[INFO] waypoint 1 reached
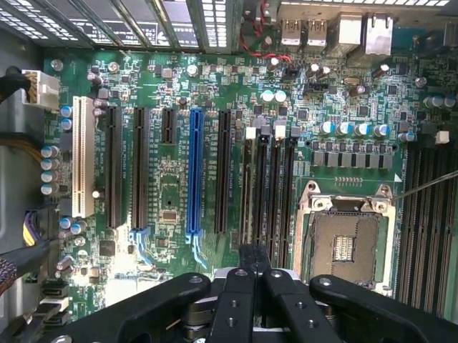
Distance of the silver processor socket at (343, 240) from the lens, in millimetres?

215 mm

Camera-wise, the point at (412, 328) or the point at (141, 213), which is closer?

The point at (412, 328)

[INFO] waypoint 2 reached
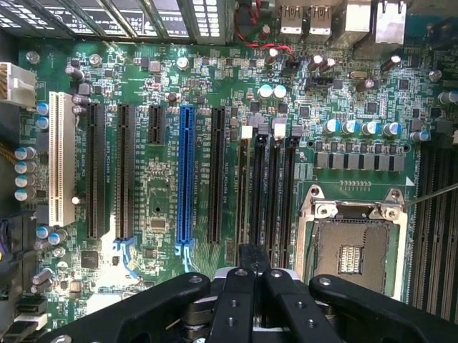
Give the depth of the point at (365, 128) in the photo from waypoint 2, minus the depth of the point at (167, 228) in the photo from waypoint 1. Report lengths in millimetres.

-29 mm

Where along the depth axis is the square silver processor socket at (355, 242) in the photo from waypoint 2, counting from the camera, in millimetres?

194 mm

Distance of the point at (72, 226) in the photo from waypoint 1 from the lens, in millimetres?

205 mm

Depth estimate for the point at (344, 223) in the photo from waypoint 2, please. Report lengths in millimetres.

193 mm

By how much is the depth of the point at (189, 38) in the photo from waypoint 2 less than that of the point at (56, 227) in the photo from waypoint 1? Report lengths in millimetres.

30 mm

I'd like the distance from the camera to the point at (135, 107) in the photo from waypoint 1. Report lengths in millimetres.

198 mm

